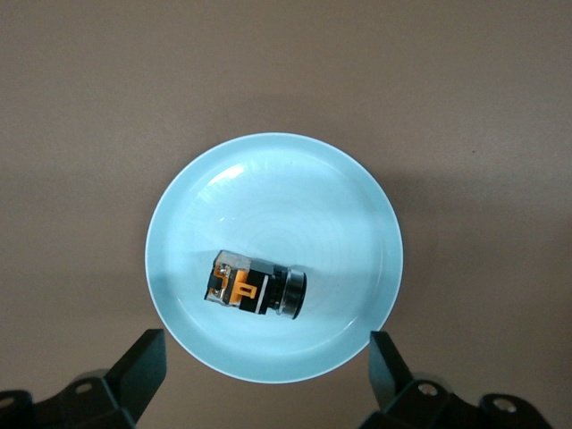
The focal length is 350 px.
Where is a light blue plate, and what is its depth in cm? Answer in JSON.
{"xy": [281, 198], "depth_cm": 25.8}
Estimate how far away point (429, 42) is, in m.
0.251
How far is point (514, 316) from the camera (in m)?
0.282
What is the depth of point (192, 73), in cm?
24.8
